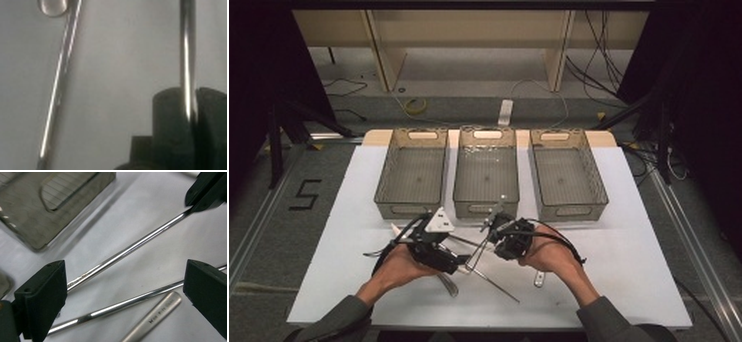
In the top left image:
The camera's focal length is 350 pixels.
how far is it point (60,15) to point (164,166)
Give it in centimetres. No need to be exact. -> 10 centimetres
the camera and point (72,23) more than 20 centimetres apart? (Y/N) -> N
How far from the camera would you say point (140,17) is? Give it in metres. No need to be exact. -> 0.15 metres
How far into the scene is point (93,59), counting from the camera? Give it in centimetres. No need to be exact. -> 15 centimetres
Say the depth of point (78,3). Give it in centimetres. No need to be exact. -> 15 centimetres
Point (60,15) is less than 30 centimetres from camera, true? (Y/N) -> Y
